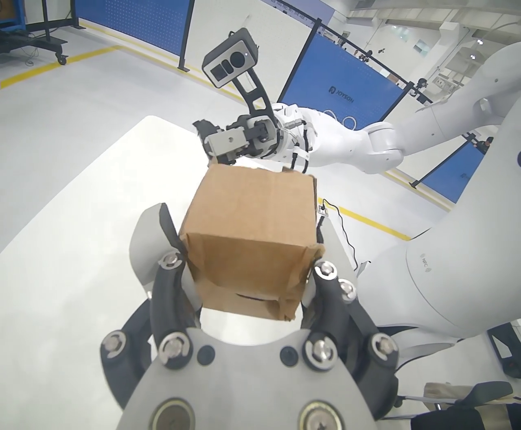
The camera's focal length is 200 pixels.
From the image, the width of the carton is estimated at 7 cm.
